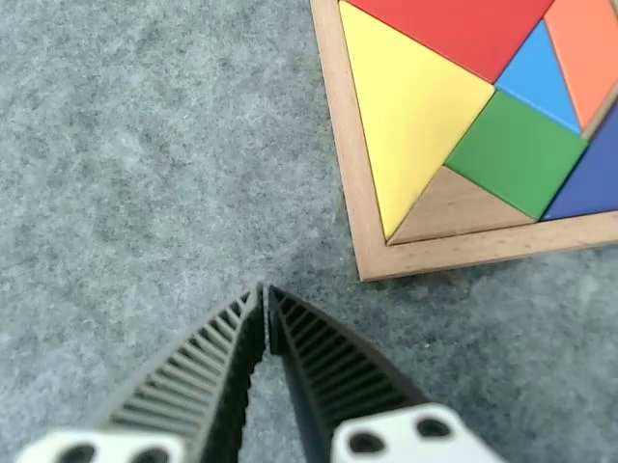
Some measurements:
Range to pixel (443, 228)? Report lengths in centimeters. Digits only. 14.6
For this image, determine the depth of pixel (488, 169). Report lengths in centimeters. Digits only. 14.9
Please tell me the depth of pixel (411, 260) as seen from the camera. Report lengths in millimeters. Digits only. 143
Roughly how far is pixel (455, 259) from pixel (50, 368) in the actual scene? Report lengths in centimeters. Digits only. 14.3
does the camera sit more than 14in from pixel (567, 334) no
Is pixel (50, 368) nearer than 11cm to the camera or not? no
